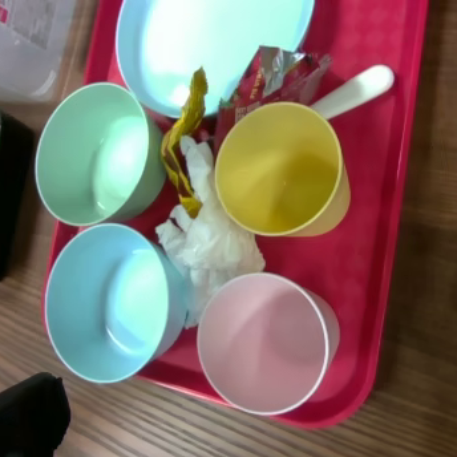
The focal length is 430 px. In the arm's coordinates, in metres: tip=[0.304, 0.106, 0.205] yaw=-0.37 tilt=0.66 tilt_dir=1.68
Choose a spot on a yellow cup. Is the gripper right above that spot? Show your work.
Yellow cup: at (283, 181)
Spot straight below the gripper: (370, 333)
Offset right in the picture ≈ -0.057 m
Offset up in the picture ≈ 0.106 m
Picture right, in the arm's axes = (cos(yaw), sin(yaw)) = (cos(-0.37), sin(-0.37)) = (0.932, -0.362)
Picture up, in the arm's axes = (-sin(yaw), cos(yaw)) = (0.362, 0.932)
Move = offset right * picture right + offset up * picture up = -0.057 * (0.932, -0.362) + 0.106 * (0.362, 0.932) = (-0.015, 0.119) m
Goal = tip + move = (0.304, 0.106) + (-0.015, 0.119) = (0.289, 0.225) m
Distance to move = sqrt((-0.015)^2 + 0.119^2) = 0.120 m
Lined up (within 0.02 m)? 0.120 >= 0.02, so no
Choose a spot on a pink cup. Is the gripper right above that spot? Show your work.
Pink cup: at (267, 326)
Spot straight below the gripper: (370, 333)
Offset right in the picture ≈ -0.072 m
Offset up in the picture ≈ 0.003 m
Picture right, in the arm's axes = (cos(yaw), sin(yaw)) = (cos(-0.37), sin(-0.37)) = (0.932, -0.362)
Picture up, in the arm's axes = (-sin(yaw), cos(yaw)) = (0.362, 0.932)
Move = offset right * picture right + offset up * picture up = -0.072 * (0.932, -0.362) + 0.003 * (0.362, 0.932) = (-0.066, 0.029) m
Goal = tip + move = (0.304, 0.106) + (-0.066, 0.029) = (0.238, 0.135) m
Distance to move = sqrt((-0.066)^2 + 0.029^2) = 0.072 m
Lined up (within 0.02 m)? 0.072 >= 0.02, so no
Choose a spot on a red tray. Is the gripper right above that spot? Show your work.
Red tray: at (368, 31)
Spot straight below the gripper: (370, 333)
Offset right in the picture ≈ 0.005 m
Offset up in the picture ≈ 0.221 m
Picture right, in the arm's axes = (cos(yaw), sin(yaw)) = (cos(-0.37), sin(-0.37)) = (0.932, -0.362)
Picture up, in the arm's axes = (-sin(yaw), cos(yaw)) = (0.362, 0.932)
Move = offset right * picture right + offset up * picture up = 0.005 * (0.932, -0.362) + 0.221 * (0.362, 0.932) = (0.085, 0.204) m
Goal = tip + move = (0.304, 0.106) + (0.085, 0.204) = (0.389, 0.310) m
Distance to move = sqrt(0.085^2 + 0.204^2) = 0.221 m
Lined up (within 0.02 m)? 0.221 >= 0.02, so no
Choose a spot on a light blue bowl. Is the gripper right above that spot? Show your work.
Light blue bowl: at (117, 291)
Spot straight below the gripper: (370, 333)
Offset right in the picture ≈ -0.217 m
Offset up in the picture ≈ 0.028 m
Picture right, in the arm's axes = (cos(yaw), sin(yaw)) = (cos(-0.37), sin(-0.37)) = (0.932, -0.362)
Picture up, in the arm's axes = (-sin(yaw), cos(yaw)) = (0.362, 0.932)
Move = offset right * picture right + offset up * picture up = -0.217 * (0.932, -0.362) + 0.028 * (0.362, 0.932) = (-0.192, 0.105) m
Goal = tip + move = (0.304, 0.106) + (-0.192, 0.105) = (0.112, 0.211) m
Distance to move = sqrt((-0.192)^2 + 0.105^2) = 0.219 m
Lined up (within 0.02 m)? 0.219 >= 0.02, so no
